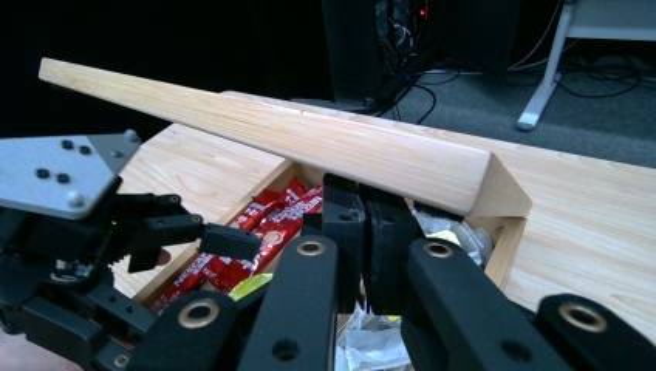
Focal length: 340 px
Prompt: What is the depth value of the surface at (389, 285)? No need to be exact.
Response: 0.08 m or so.

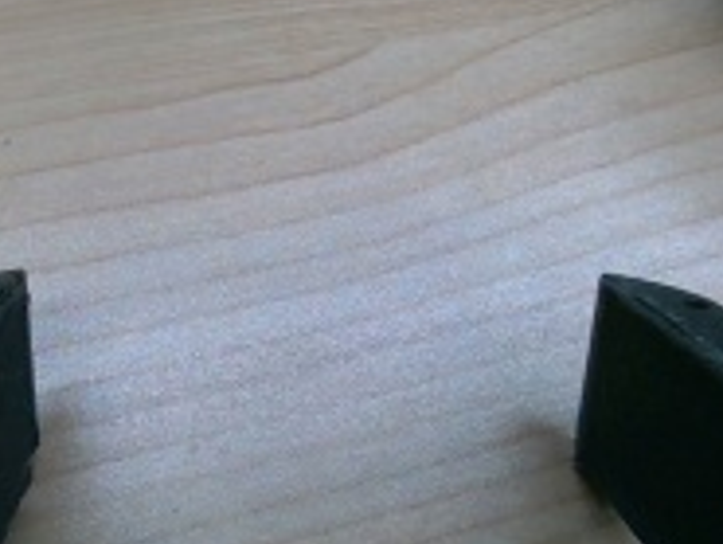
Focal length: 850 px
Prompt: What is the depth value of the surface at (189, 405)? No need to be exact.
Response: 0.11 m or so.

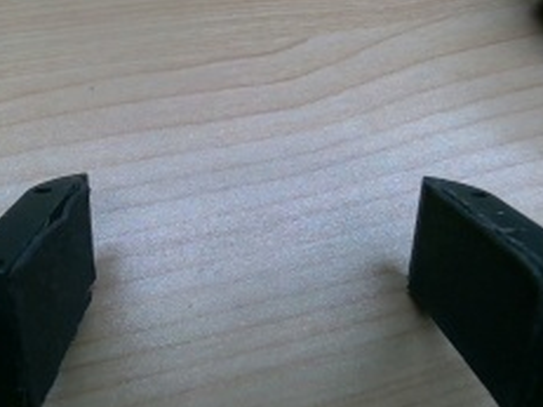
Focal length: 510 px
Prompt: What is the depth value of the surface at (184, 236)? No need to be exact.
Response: 0.11 m or so.

